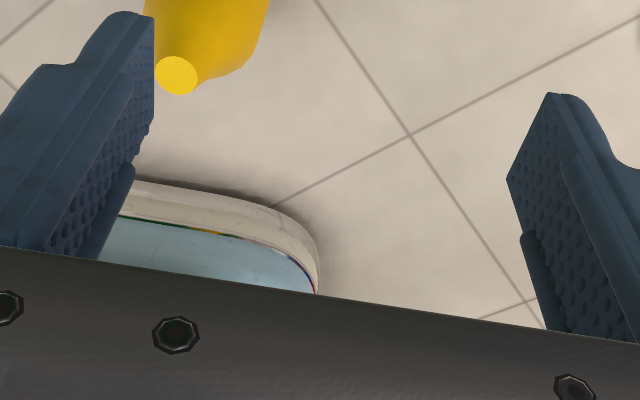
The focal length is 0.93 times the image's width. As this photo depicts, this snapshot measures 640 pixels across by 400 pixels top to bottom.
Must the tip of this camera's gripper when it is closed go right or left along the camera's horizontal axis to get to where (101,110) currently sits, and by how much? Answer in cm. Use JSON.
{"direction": "left", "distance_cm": 4.5}

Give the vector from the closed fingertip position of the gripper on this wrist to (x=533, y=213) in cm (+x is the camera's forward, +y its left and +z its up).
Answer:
(-1.0, -4.4, -2.7)

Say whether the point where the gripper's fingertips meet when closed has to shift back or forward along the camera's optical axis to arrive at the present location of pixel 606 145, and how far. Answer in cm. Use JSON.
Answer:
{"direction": "back", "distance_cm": 2.1}

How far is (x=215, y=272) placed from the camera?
568mm

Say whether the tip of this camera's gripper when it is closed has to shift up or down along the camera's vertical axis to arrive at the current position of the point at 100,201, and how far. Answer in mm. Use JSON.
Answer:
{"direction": "down", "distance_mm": 25}

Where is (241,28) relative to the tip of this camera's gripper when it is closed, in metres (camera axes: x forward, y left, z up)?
(0.220, 0.055, 0.082)

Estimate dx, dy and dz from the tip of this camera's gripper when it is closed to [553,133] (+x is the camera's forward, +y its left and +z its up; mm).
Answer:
(-14, -47, -9)

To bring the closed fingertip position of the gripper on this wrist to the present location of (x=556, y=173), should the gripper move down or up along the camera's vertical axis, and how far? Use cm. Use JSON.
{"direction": "down", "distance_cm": 1.8}

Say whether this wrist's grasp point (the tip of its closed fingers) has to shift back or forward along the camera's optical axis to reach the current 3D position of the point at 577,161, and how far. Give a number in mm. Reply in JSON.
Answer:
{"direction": "back", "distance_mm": 28}

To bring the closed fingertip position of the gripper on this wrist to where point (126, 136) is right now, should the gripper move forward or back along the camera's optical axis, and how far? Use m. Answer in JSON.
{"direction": "back", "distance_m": 0.022}

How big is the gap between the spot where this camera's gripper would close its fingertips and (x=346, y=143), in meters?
0.472

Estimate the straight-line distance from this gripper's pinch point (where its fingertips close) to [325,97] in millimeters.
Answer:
444

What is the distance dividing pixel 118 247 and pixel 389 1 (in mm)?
335

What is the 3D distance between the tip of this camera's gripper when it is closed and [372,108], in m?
0.450

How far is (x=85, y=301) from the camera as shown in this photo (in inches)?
2.47

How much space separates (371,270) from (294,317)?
2.230 feet

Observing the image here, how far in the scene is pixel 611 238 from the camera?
0.348 feet

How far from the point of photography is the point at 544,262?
0.431 feet

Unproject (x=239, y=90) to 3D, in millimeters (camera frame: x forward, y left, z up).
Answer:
(588, 79, 108)
